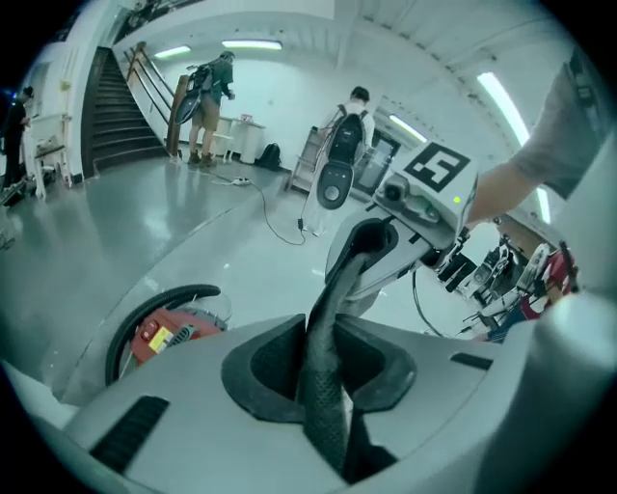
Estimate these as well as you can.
Taking depth into account, what's the distance between the spot at (281,123) and the spot at (215,151) in m? Answer: 1.36
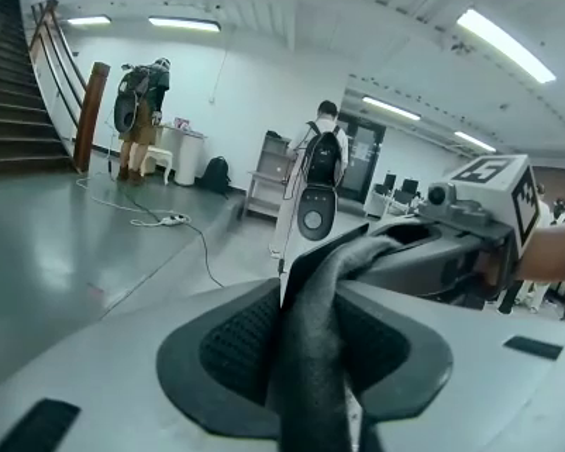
Taking depth into account, what's the distance between the spot at (155,256) and the spot at (265,271) in m? Answer: 1.01
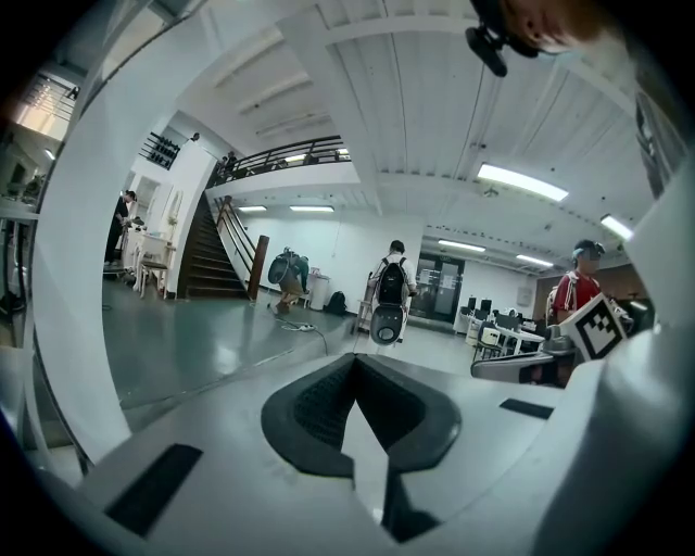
Taking depth into account, what's the distance between the spot at (399,243) and the spot at (428,226) in m? Answer: 2.70
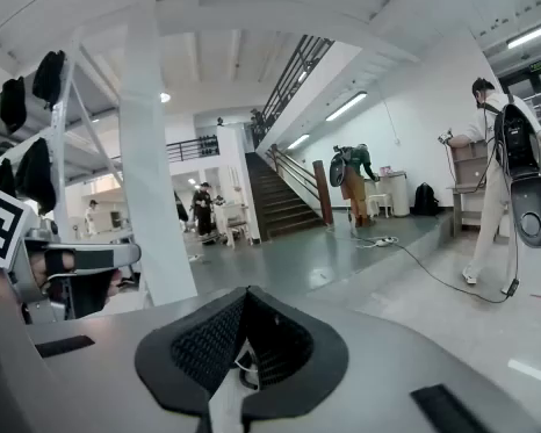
Taking depth into account, what's the distance between the spot at (135,143) and the spot at (376,206) in m? Answer: 3.74
